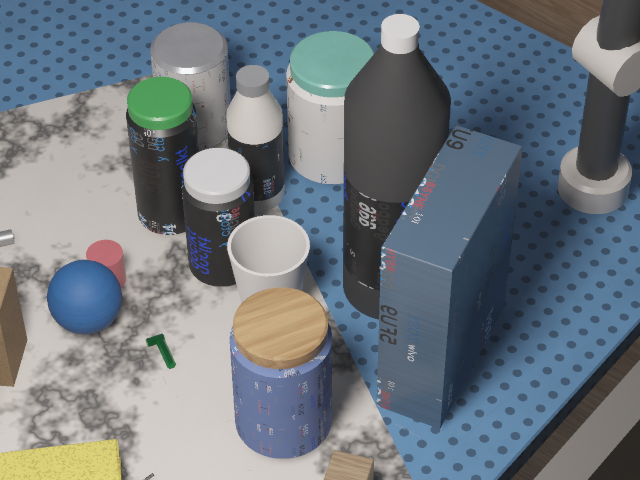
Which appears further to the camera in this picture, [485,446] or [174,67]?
[174,67]

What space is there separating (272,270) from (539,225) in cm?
26.5

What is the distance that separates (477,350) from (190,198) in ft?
0.939

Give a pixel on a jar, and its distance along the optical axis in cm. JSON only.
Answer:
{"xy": [215, 211], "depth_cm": 152.2}

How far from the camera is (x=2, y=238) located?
64.16 inches

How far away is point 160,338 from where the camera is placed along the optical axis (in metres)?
1.554

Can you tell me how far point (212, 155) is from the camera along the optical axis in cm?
154.1

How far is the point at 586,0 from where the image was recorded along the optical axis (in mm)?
3042

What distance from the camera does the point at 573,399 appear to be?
152.7cm

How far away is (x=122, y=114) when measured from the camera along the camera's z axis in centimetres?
176.1

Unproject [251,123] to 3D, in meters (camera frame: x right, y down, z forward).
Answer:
(-0.062, -0.106, 1.587)

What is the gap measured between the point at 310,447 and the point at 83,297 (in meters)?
0.240

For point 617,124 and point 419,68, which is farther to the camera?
point 617,124

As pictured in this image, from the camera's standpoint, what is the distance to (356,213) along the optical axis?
1493 mm

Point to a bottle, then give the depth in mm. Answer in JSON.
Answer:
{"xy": [258, 134], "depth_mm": 1593}

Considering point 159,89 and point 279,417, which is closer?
point 279,417

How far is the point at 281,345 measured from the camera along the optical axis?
1.382m

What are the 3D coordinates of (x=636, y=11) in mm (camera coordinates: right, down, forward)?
(272, -197, 1497)

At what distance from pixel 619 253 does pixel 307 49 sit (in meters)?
0.349
